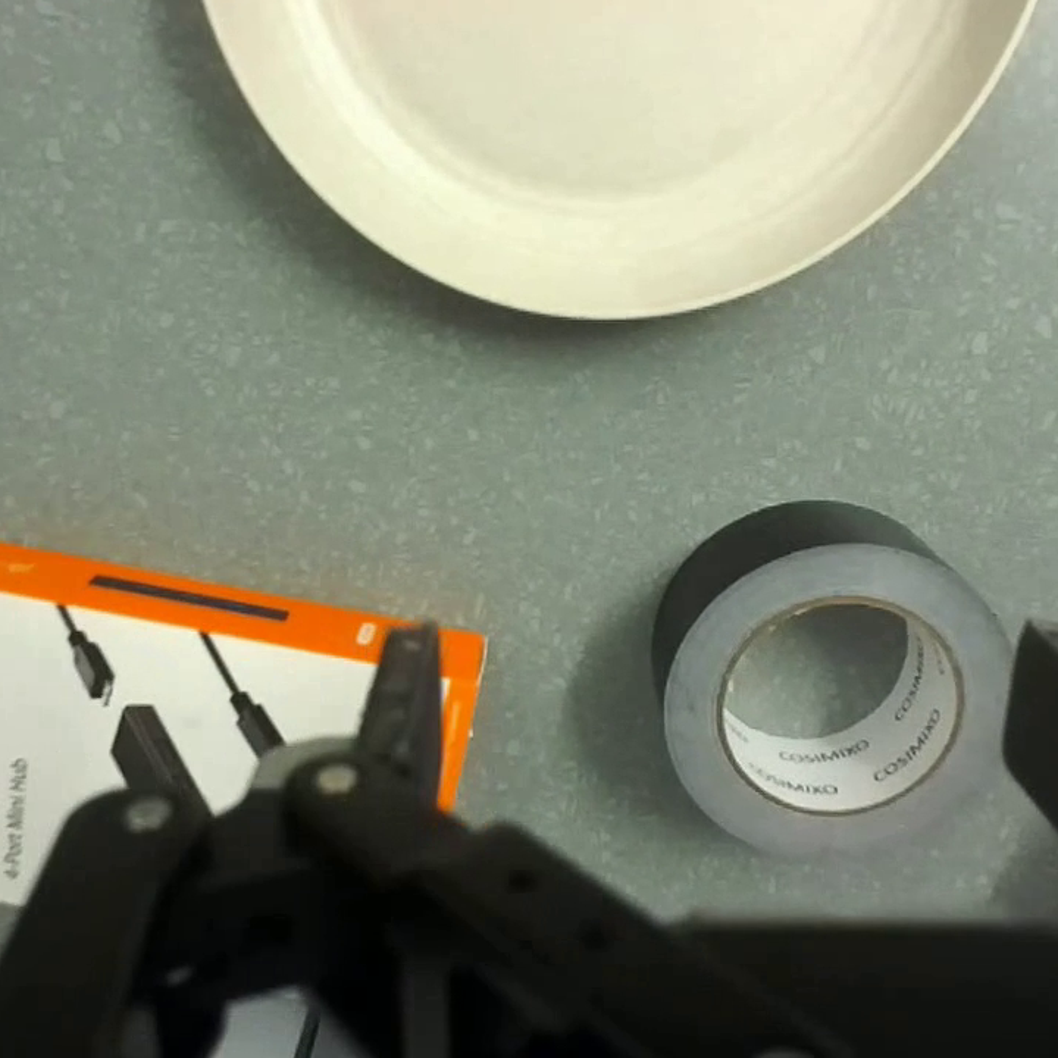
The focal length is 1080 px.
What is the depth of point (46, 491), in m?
0.40
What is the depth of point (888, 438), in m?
0.39
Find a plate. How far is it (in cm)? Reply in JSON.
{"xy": [609, 156], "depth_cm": 35.5}
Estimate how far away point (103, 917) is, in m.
0.09
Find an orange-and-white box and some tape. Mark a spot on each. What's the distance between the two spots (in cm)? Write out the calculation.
Orange-and-white box: at (100, 666), depth: about 37.4 cm
Tape: at (811, 795), depth: about 38.9 cm
Difference in the image plane: about 25.5 cm
Depth difference = 38.9 - 37.4 = 1.5 cm
Distance = sqrt(difference in the image plane^2 + depth difference^2) = sqrt(25.5^2 + 1.5^2) = 25.5 cm
